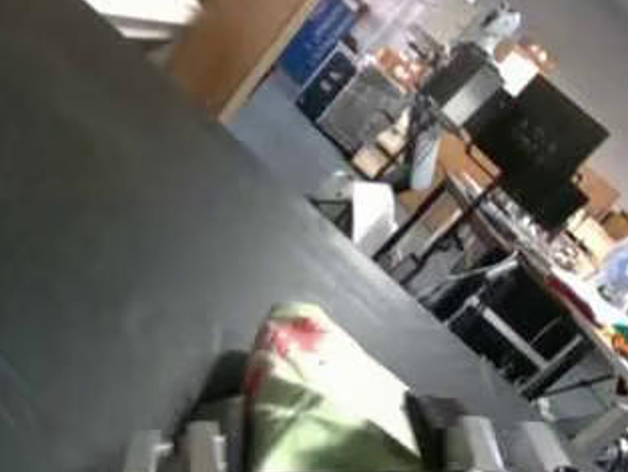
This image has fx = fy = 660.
the spot at pixel column 89, row 374 range from camera - 210 mm.
sensor-to-spot at pixel column 35, row 272 distance - 229 mm.
line length the spot at pixel column 243, row 35 to the spot at pixel column 63, row 376 - 932 mm.
excess range of the spot at pixel column 570, row 350 relative to the spot at pixel column 243, row 35 - 1280 mm.
depth of the spot at pixel column 398, row 5 - 7167 mm.
camera-nearest of the spot at pixel column 63, row 376 and the spot at pixel column 147, row 221 - The spot at pixel column 63, row 376.
distance the spot at pixel column 147, row 221 to the spot at pixel column 35, row 272 - 100 mm.
dist the spot at pixel column 89, row 374 to the spot at pixel column 398, row 5 - 7462 mm.
